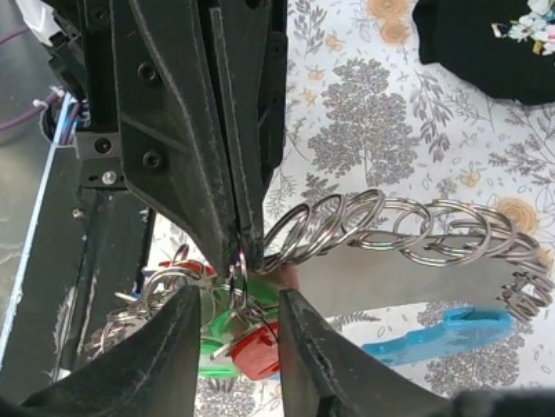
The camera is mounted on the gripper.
Q1. Hey, which is nearer the camera, the spot at 304,354 or the spot at 547,130?
A1. the spot at 304,354

Q2. Which object lies further away from the lens, the spot at 141,194 or the spot at 405,0?
A2. the spot at 405,0

Q3. Is it the spot at 57,35 or the spot at 231,133 that's closer to the camera?
A3. the spot at 231,133

Q4. What depth does the camera see the spot at 547,209 at?
A4. about 49.7 cm

Q5. Please determine how far apart the spot at 57,35 and the spot at 304,354 are.
A5. about 42.1 cm

